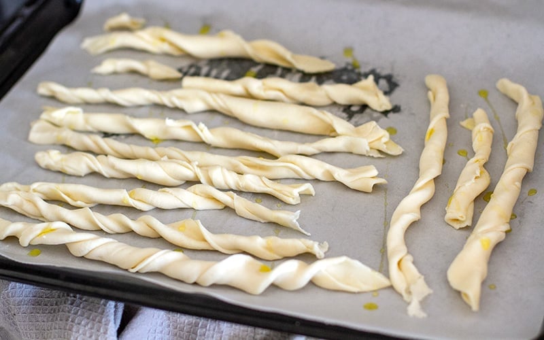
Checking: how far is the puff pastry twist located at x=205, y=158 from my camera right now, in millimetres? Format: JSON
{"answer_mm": 564}
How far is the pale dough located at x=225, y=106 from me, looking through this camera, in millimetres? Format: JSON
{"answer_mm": 595}
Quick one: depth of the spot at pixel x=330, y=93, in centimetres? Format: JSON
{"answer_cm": 59.4}
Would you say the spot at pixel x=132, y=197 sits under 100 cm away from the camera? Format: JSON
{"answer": true}
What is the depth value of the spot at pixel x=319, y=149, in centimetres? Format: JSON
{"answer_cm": 56.2}
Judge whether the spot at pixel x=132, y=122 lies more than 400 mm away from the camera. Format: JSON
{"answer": true}
